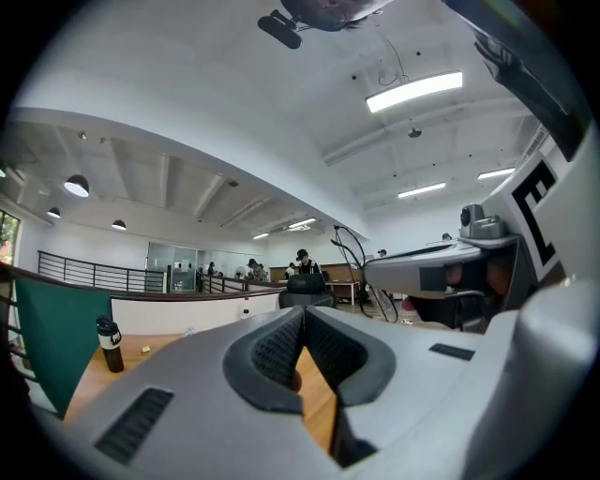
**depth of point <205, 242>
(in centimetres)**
501.0cm

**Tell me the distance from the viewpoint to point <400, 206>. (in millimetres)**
3700mm

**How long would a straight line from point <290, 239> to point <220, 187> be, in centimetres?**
324.3cm

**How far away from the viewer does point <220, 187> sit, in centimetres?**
356.1cm

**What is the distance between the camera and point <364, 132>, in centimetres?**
203.0cm

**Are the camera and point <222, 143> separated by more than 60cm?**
Yes

